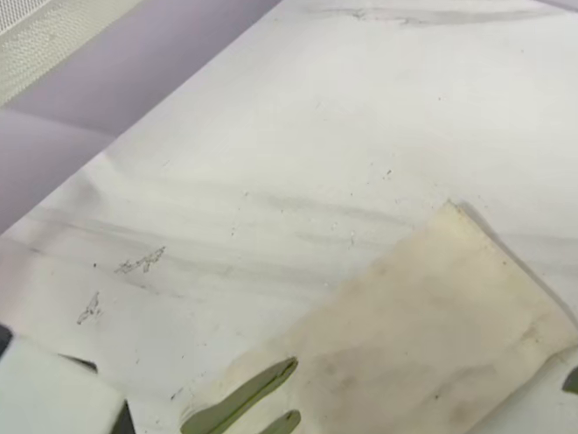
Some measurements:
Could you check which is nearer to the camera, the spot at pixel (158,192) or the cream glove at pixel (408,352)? cream glove at pixel (408,352)
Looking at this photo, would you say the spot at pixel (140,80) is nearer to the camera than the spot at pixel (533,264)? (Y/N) N.
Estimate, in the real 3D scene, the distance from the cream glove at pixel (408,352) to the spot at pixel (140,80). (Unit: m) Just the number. 0.458
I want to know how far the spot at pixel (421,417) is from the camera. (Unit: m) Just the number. 0.330
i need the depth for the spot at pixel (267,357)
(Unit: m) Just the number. 0.408
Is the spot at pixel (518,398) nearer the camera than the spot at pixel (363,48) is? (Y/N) Y.
